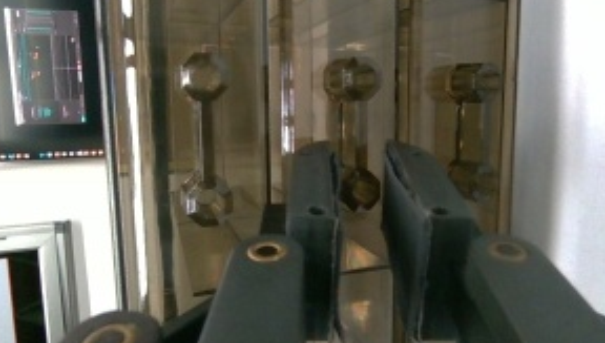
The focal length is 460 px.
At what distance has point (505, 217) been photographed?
0.127 m

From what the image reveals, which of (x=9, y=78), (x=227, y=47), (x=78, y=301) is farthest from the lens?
(x=9, y=78)

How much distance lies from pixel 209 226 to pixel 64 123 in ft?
5.533

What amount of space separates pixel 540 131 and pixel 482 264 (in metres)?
0.071

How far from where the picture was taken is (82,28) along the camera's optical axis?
1.476 metres

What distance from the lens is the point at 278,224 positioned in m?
0.089

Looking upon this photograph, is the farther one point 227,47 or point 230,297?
point 227,47

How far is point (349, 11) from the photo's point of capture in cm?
9.2

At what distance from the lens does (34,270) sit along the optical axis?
4.218 ft

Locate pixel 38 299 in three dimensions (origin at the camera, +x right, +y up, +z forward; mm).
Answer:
(-747, -363, 1311)

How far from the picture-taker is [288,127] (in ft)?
0.302

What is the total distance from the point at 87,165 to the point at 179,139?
1.547 metres

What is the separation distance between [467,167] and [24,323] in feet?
5.018

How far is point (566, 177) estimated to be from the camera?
0.379 ft

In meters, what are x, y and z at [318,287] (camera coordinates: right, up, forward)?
(0.003, -0.019, 0.077)

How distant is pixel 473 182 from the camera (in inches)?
3.93

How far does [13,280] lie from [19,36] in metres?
0.755

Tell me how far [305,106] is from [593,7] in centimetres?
7.4

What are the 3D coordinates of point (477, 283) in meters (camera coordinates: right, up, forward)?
(0.025, -0.016, 0.066)

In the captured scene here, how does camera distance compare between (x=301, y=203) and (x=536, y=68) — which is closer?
(x=301, y=203)

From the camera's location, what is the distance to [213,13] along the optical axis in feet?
0.273

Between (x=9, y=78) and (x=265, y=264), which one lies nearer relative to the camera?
(x=265, y=264)

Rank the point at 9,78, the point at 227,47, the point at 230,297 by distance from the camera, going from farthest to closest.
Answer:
the point at 9,78, the point at 227,47, the point at 230,297
